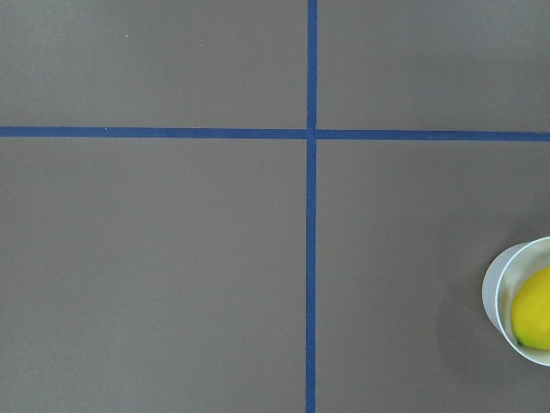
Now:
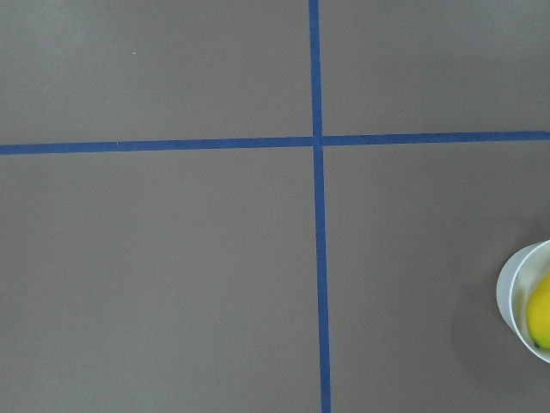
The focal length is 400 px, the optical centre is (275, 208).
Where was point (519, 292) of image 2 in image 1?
[504, 292]
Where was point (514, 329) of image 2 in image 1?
[499, 328]
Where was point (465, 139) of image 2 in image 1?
[457, 138]
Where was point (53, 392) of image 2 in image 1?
[32, 383]
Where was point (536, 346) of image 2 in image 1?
[519, 344]
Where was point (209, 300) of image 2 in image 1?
[196, 292]
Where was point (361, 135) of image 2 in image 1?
[355, 130]
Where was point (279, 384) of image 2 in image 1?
[265, 378]
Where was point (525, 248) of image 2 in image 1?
[512, 247]
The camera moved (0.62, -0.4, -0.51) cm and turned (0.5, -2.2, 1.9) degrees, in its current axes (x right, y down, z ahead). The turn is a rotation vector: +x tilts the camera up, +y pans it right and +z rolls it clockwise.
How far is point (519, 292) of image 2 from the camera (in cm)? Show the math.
Match in image 1: (504, 292)
Lens distortion: small
With the camera's turn undone = (504, 292) rotated by (-0.5, 2.2, -1.9) degrees = (528, 290)
Disparity in x = 528 − 519 = 9 px, too small to triangulate
Depth by eye ≈ 39.3 cm
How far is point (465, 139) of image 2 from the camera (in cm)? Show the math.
Match in image 1: (457, 138)
Lens distortion: small
With the camera's turn undone = (457, 138) rotated by (-0.5, 2.2, -1.9) degrees = (473, 134)
Disparity in x = 473 − 465 = 8 px, too small to triangulate
Depth by eye ≈ 40.8 cm
